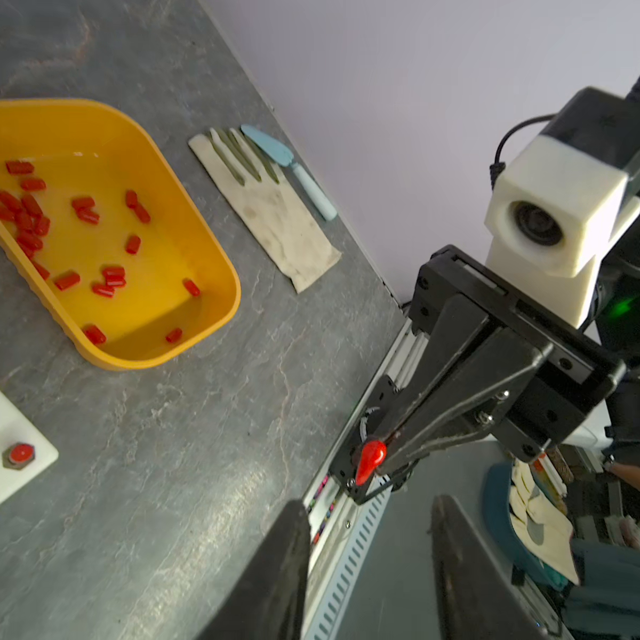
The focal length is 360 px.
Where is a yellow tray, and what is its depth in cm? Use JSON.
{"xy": [88, 148], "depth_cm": 38.9}
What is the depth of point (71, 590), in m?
0.291
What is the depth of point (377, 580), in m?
0.503
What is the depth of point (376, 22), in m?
0.554
